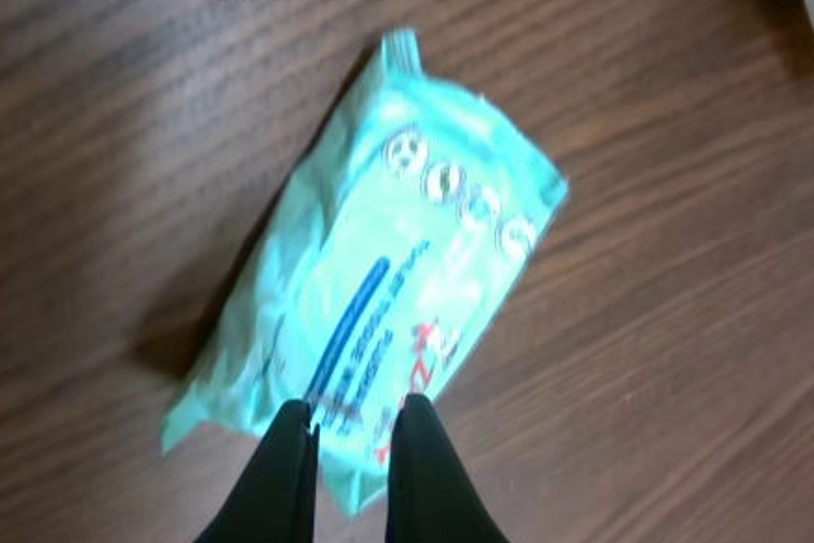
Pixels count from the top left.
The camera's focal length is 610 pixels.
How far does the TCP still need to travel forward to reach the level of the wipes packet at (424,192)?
Looks like 79 mm.

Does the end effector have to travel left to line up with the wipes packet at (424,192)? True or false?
false

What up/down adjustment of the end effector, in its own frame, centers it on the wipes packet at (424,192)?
7 mm up in the tool frame.

